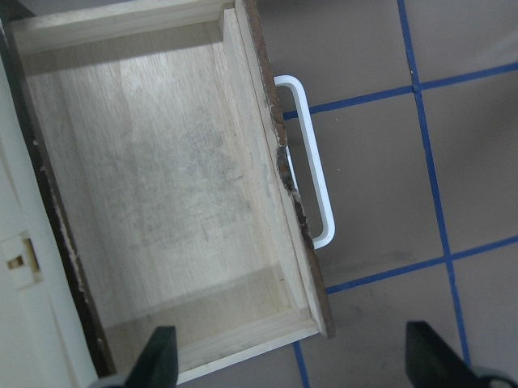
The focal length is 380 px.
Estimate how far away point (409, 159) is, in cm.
50.0
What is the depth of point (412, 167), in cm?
50.2
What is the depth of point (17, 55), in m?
0.26
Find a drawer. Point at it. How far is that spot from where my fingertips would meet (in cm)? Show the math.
Where the fingertips would meet: at (288, 330), depth ≈ 16.0 cm
Drawer: at (155, 123), depth ≈ 35.0 cm
Ahead = object depth − fingertip depth = 35.0 − 16.0 = 19.0 cm
Right of the fingertips ≈ -10.9 cm
Down from the fingertips ≈ -12.5 cm
Distance = √(ahead² + right² + down²) = √(19.0² + (-10.9)² + (-12.5)²) = 25.2 cm
